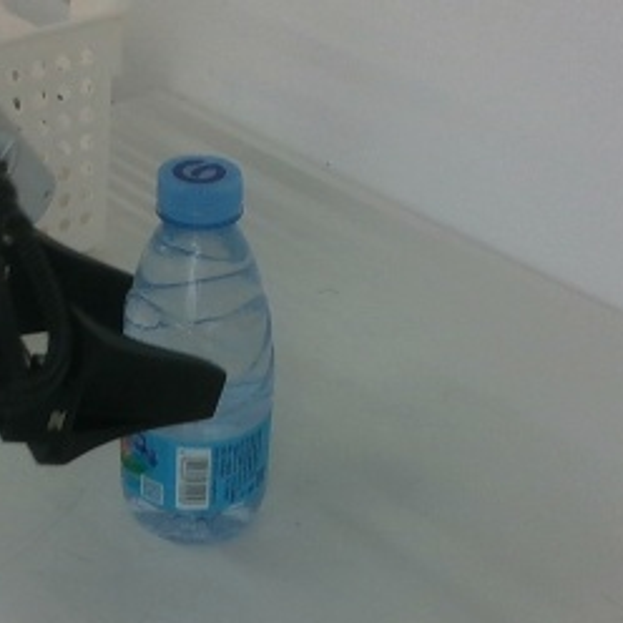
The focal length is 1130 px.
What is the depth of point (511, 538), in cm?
51.8
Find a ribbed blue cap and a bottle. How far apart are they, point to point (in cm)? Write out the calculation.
Ribbed blue cap: at (202, 179), depth ≈ 40.7 cm
Bottle: at (197, 300), depth ≈ 42.4 cm
Difference across the image ≈ 4.1 cm
Depth difference = 42.4 - 40.7 = 1.7 cm
Distance = √(difference across the image² + depth difference²) = √(4.1² + 1.7²) = 4.4 cm
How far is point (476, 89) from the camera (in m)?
0.70
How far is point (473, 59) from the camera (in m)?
0.70
